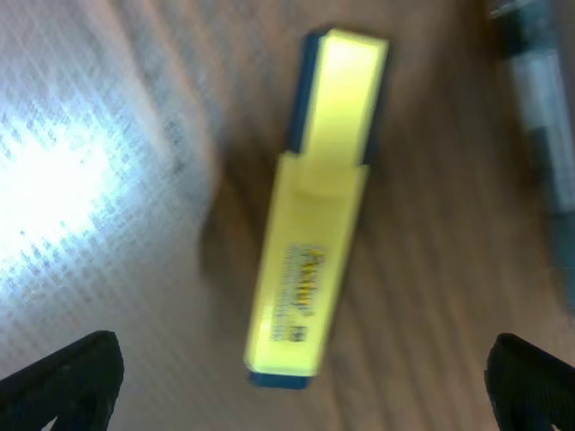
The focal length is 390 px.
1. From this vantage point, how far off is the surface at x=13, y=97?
112 millimeters.
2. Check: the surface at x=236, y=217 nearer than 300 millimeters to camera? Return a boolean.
True
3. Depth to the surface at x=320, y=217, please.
118 millimeters.
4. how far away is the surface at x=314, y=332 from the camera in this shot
131 millimeters.
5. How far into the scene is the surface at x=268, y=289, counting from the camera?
125 millimeters.
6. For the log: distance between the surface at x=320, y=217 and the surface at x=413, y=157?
39 millimeters.
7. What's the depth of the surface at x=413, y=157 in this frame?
128 millimeters.
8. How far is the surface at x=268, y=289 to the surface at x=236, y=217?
26 millimeters.
